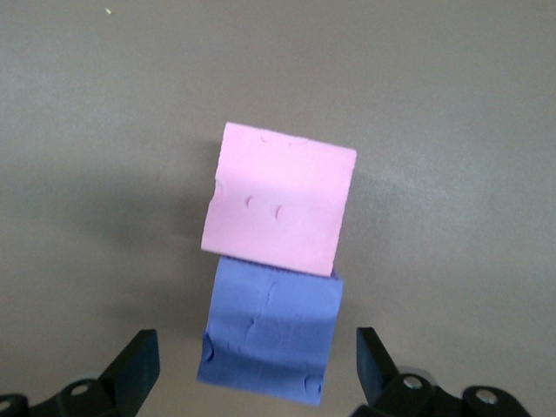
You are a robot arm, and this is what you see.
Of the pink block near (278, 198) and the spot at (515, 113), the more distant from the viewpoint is the spot at (515, 113).
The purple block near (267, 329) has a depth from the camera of 6.2 inches.
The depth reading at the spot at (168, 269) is 8.4 inches.
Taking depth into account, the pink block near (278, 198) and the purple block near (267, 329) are 2.4 inches apart.
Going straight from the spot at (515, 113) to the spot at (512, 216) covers 2.5 inches.
